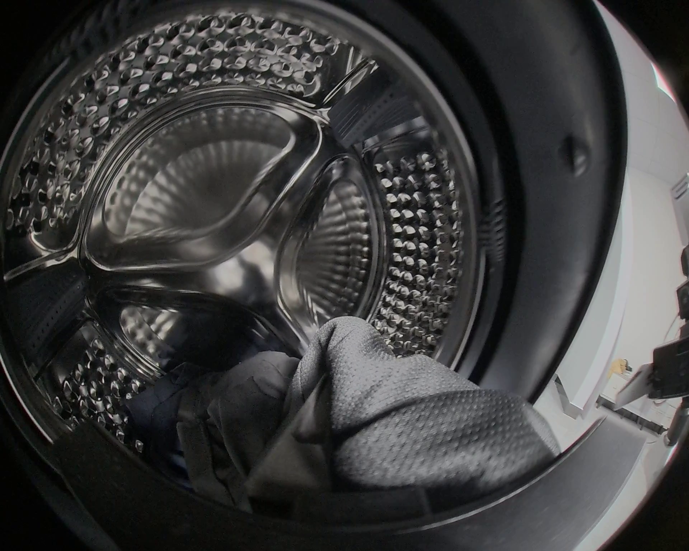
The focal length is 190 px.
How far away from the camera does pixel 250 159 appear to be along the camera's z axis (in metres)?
0.20

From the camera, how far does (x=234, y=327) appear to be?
25.2 centimetres

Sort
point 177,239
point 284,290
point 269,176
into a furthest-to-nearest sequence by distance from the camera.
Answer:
point 284,290 > point 269,176 > point 177,239

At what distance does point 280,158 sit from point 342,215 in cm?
13.4

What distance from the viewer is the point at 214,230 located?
191 millimetres

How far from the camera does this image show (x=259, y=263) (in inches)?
9.10

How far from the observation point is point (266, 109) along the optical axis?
193 millimetres

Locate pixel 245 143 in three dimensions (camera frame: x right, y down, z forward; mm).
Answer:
(-132, -178, 200)

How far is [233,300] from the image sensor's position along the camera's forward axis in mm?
231

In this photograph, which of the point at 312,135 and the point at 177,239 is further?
the point at 312,135

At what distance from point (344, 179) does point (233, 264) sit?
213 millimetres

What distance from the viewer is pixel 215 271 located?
0.682 ft

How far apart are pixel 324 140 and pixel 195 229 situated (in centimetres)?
21.8

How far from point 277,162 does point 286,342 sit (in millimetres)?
270

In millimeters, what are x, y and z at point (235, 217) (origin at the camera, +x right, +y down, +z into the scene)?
(-130, -70, 200)

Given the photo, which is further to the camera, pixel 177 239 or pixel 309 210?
pixel 309 210

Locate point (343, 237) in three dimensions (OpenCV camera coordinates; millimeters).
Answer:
(-1, -65, 316)

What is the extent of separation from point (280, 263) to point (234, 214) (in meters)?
0.09

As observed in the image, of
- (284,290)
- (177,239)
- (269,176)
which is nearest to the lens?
(177,239)

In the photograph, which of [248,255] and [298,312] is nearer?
[248,255]

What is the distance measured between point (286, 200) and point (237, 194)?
0.212 feet

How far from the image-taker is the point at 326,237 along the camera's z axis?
0.29m

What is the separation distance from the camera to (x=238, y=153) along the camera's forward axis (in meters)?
0.20
